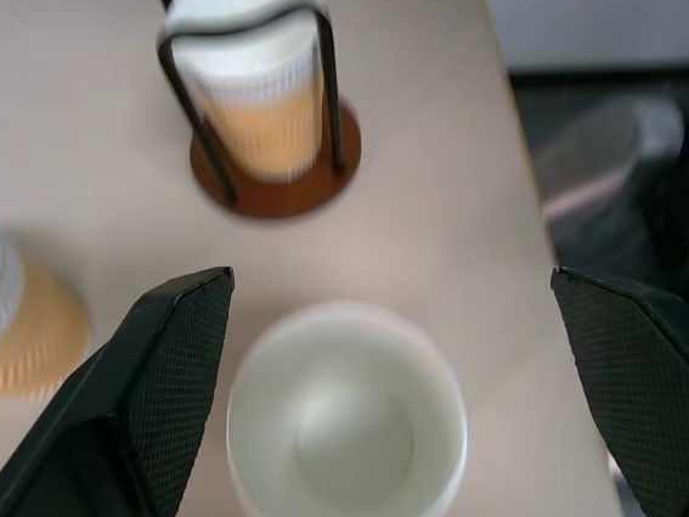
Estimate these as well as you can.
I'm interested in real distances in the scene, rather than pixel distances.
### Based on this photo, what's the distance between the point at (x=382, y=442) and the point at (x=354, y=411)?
19 millimeters

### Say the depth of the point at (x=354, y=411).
230 millimeters

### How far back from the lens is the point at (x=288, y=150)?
254 millimeters

